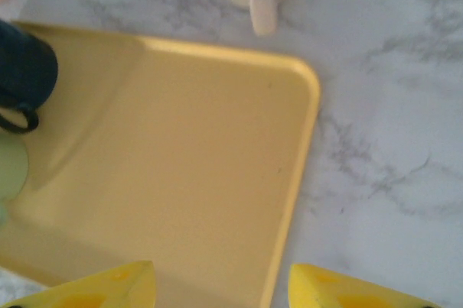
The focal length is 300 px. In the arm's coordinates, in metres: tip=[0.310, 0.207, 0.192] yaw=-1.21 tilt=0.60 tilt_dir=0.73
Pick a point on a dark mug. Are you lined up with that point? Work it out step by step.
Dark mug: at (10, 70)
Spot straight below the gripper: (272, 227)
Gap right in the image ≈ -0.239 m
Gap up in the image ≈ 0.146 m
Image right, in the arm's axes = (cos(yaw), sin(yaw)) = (cos(-1.21), sin(-1.21)) = (0.353, -0.936)
Image up, in the arm's axes = (-sin(yaw), cos(yaw)) = (0.936, 0.353)
Move = gap right × image right + gap up × image up = -0.239 × (0.353, -0.936) + 0.146 × (0.936, 0.353) = (0.052, 0.275) m
New position = tip + move = (0.310, 0.207) + (0.052, 0.275) = (0.362, 0.482) m
Distance to move = √(0.052² + 0.275²) = 0.280 m
Lined up (within 0.02 m)? 0.280 ≥ 0.02, so no
